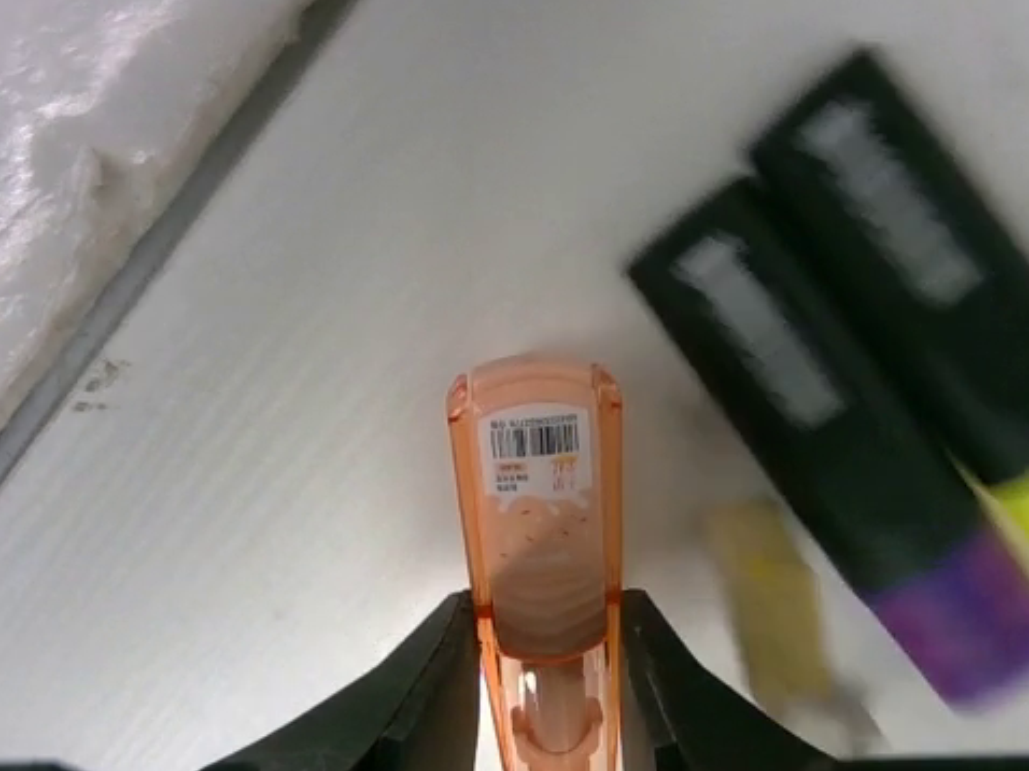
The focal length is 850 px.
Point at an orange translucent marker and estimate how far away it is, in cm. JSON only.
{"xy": [530, 421], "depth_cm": 12.2}
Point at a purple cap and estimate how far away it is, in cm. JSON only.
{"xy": [971, 623], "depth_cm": 14.9}
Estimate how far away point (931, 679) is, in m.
0.156
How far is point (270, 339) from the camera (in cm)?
14.5
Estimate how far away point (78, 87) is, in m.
0.128
